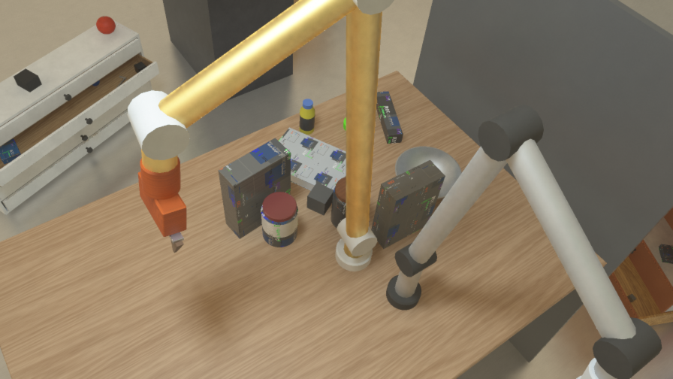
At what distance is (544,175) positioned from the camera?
79.5 centimetres

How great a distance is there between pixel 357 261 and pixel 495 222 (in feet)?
1.355

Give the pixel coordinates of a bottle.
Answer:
[307,117]

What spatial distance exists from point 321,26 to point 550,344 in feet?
6.146

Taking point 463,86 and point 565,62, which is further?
point 463,86

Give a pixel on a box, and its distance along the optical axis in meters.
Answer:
(388,118), 1.688 meters

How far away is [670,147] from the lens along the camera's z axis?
4.268ft

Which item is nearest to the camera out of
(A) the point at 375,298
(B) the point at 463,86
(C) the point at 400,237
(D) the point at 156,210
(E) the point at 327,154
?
(D) the point at 156,210

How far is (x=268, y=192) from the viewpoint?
1.385 meters

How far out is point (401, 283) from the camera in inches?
50.81

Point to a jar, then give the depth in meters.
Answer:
(279, 219), 1.330 meters

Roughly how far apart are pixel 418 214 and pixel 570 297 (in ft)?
2.387

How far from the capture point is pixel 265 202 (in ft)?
4.446

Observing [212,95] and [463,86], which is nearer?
[212,95]

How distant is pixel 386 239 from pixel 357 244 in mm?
133

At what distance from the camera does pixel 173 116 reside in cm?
79.9

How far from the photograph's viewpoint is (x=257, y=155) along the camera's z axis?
1.323 metres

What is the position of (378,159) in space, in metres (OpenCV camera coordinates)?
(0.121, -0.086, 1.633)

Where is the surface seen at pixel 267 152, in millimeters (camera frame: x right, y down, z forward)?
(-162, -88, 1331)

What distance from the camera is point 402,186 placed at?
1.310 m
